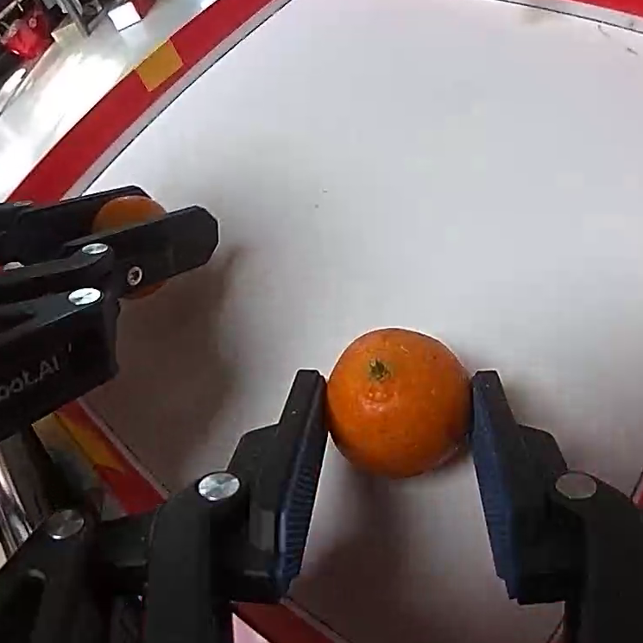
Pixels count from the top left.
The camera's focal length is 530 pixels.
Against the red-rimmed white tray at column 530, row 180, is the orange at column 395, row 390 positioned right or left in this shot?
left
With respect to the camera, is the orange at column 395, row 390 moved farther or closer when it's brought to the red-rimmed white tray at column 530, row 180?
farther
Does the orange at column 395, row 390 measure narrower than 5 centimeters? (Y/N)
Y
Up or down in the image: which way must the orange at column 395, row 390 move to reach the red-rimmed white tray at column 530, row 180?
up
